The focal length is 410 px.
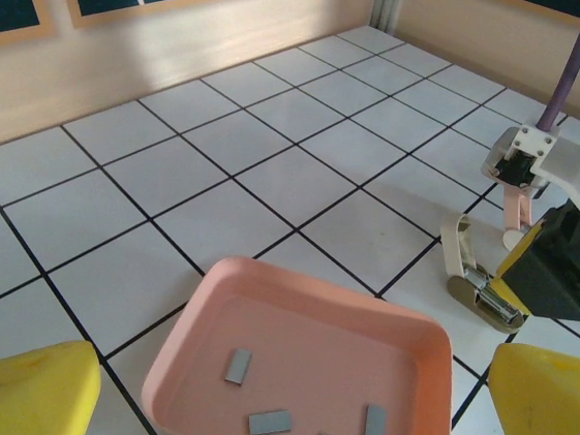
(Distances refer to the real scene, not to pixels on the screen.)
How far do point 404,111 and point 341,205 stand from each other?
0.231 metres

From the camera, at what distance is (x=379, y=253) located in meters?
0.390

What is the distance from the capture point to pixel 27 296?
0.324m

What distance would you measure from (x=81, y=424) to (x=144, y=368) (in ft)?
0.731

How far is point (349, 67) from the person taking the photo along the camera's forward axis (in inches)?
25.97

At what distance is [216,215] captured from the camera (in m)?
0.404

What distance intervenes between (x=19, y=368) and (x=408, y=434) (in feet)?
0.872

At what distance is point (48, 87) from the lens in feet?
1.485

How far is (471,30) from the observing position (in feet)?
2.376

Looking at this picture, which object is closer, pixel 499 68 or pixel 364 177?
pixel 364 177

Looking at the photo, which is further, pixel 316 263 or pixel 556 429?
pixel 316 263

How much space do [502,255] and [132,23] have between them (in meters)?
0.487

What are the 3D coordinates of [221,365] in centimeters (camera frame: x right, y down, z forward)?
(-5.0, 10.8, 29.8)

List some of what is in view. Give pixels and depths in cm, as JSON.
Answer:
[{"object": "stapler", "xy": [483, 290], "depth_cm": 34.5}, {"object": "pink tray", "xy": [301, 290], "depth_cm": 31.8}]

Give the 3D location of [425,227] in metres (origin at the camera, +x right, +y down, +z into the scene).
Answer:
(0.139, 0.011, 0.420)

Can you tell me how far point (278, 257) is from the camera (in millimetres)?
375

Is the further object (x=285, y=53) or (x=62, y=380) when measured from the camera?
(x=285, y=53)

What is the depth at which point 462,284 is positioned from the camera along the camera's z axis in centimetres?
35.0
